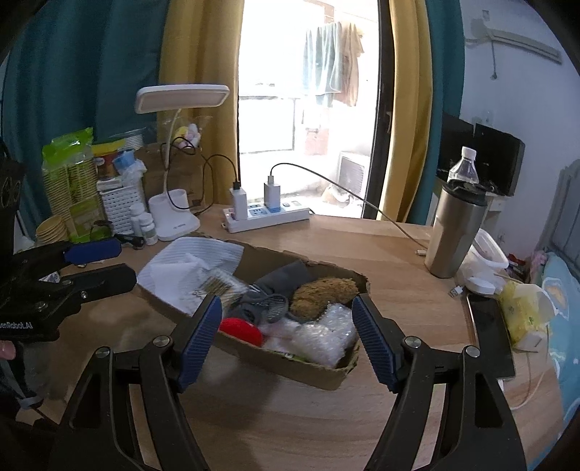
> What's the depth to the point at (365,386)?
About 0.190 m.
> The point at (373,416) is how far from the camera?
About 0.158 m.
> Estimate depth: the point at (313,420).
About 0.161 m.
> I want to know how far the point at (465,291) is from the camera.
About 0.288 m.
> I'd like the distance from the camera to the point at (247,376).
About 0.203 m.
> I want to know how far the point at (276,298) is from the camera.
About 0.250 m.
